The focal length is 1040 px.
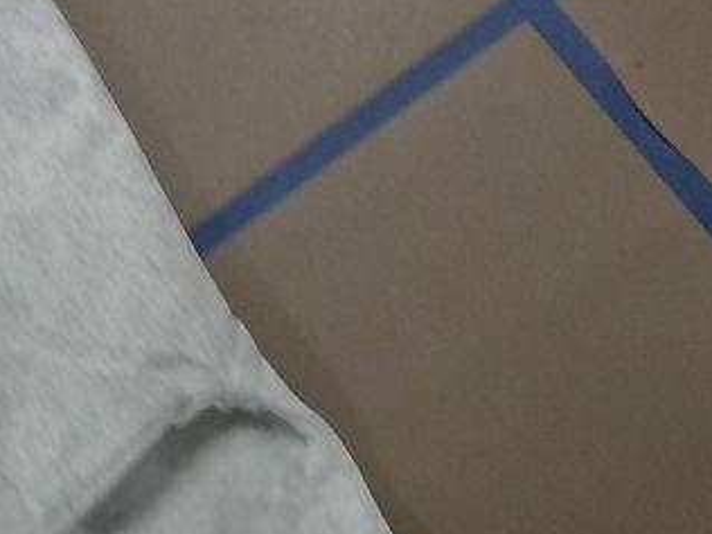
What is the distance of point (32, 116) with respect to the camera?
1.094 feet

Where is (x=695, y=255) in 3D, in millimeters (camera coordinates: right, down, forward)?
(96, -3, 295)

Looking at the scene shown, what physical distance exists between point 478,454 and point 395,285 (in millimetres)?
56

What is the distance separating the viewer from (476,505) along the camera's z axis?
0.933ft

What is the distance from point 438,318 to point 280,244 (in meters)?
0.054

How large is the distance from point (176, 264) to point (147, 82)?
0.073m

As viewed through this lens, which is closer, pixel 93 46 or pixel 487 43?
pixel 487 43

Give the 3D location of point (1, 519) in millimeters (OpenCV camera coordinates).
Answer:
(-103, 73, 299)

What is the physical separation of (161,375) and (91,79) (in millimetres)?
101

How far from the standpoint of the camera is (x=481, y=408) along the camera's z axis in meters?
0.292

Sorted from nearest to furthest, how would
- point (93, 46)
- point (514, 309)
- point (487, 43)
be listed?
point (514, 309), point (487, 43), point (93, 46)

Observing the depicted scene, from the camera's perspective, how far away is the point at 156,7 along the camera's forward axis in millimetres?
353

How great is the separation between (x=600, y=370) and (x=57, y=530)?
160mm

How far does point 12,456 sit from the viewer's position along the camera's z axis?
301mm

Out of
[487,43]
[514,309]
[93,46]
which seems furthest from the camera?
[93,46]

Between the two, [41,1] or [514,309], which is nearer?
[514,309]

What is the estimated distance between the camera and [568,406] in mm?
288

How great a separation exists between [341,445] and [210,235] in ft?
0.283

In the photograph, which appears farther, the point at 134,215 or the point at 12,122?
the point at 12,122

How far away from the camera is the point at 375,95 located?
0.329 metres

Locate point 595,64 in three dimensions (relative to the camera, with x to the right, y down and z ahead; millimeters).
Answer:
(71, -60, 318)

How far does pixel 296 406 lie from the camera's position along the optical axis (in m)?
0.282

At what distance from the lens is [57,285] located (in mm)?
312
